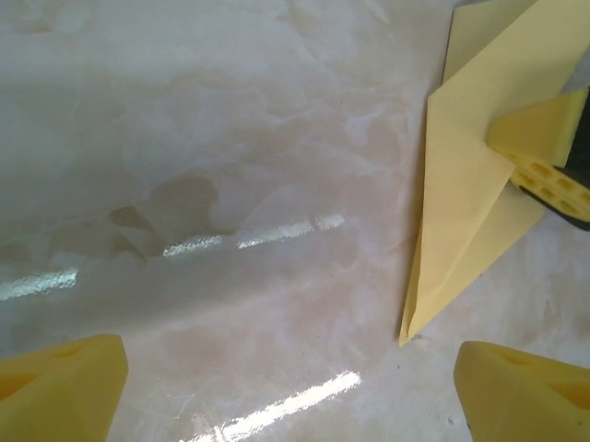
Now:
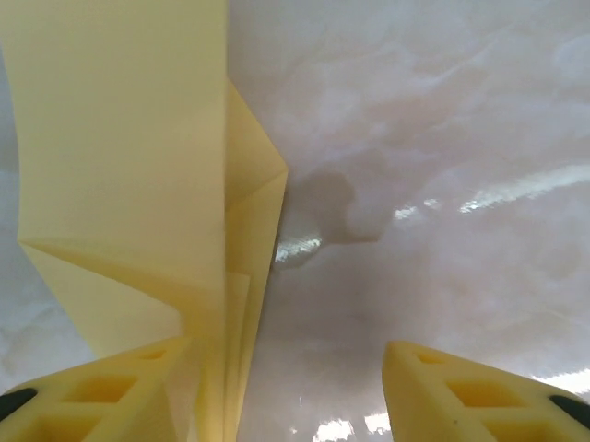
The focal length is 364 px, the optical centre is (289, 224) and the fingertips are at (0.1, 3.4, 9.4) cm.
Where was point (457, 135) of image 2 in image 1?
[292, 163]
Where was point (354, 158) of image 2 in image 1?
[220, 167]
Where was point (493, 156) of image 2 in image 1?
[313, 180]
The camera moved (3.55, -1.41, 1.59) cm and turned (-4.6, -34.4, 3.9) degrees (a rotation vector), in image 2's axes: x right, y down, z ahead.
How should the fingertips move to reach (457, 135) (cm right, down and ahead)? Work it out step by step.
Same point in image 1: (292, 163)
Lens distortion: small
With the camera's turn undone = (292, 163) rotated by (4.6, 34.4, -3.9) degrees = (538, 106)
Disparity in x = 538 - 457 = 81 px
Pixels from centre = 538 - 289 = 249 px
Depth = (focal length * move right - pixels from centre * move ahead) / disparity = (364 * 3.55 - 249 * 1.59) / 81 = (1292.2 - 395.91) / 81 = 896.29 / 81 = 11.1 cm
Right of the camera = (x - centre x) * depth / focal length = (457 - 289) * 11.1 / 364 = 5.1 cm
Down from the camera = (y - centre y) * depth / focal length = (135 - 224) * 11.1 / 364 = -2.7 cm
Offset = (right, down, depth) - fingertips = (5.1, -2.7, 11.1) - (0.1, 3.4, 9.4) = (5.0, -6.1, 1.7) cm
Between the fingers? no
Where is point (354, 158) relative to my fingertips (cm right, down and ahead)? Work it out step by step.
Same point in image 1: (220, 167)
Lens distortion: small
With the camera's turn undone = (220, 167) rotated by (4.6, 34.4, -3.9) degrees = (444, 128)
Disparity in x = 444 - 354 = 90 px
Pixels from centre = 444 - 289 = 155 px
Depth = (focal length * move right - pixels from centre * move ahead) / disparity = (364 * 3.55 - 155 * 1.59) / 90 = (1292.2 - 246.45) / 90 = 1045.75 / 90 = 11.6 cm
Right of the camera = (x - centre x) * depth / focal length = (354 - 289) * 11.6 / 364 = 2.1 cm
Down from the camera = (y - centre y) * depth / focal length = (158 - 224) * 11.6 / 364 = -2.1 cm
Offset = (right, down, depth) - fingertips = (2.1, -2.1, 11.6) - (0.1, 3.4, 9.4) = (2.0, -5.5, 2.2) cm
Between the fingers? no
